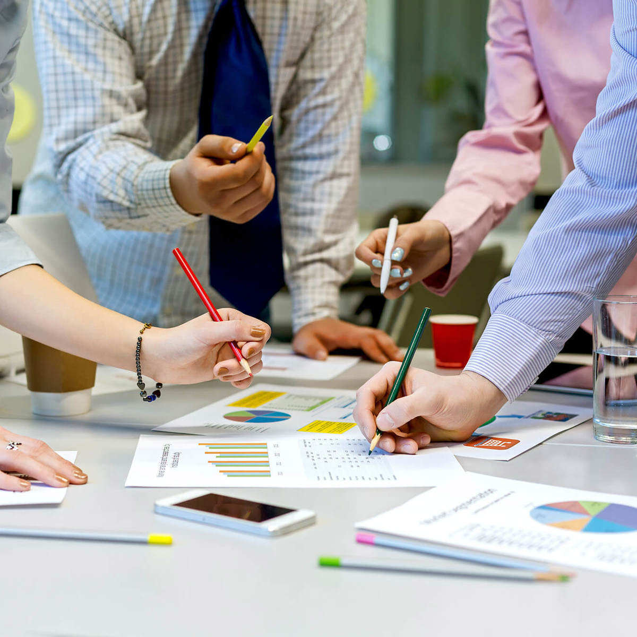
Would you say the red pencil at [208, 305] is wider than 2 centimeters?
No
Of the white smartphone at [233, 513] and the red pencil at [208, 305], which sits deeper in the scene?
The red pencil
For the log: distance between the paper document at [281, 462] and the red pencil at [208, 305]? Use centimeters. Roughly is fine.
About 19 centimeters
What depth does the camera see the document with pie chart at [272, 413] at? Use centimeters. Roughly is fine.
About 122 centimeters
